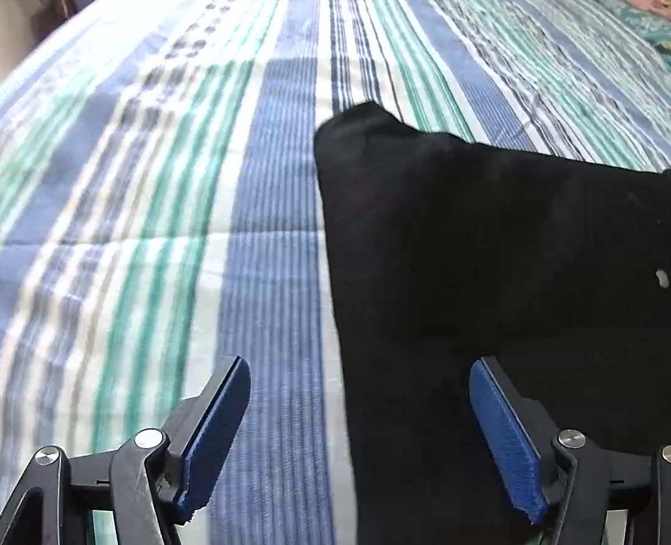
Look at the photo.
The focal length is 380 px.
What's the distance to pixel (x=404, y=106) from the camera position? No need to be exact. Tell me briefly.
The depth of pixel (x=404, y=106) is 13 in.
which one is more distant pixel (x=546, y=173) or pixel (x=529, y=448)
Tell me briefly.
When pixel (x=546, y=173) and pixel (x=529, y=448) are compared by camera distance, the farther is pixel (x=546, y=173).
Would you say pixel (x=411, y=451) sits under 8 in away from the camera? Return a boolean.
true
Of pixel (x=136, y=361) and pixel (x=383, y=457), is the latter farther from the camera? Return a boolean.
false
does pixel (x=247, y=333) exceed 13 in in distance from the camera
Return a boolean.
false
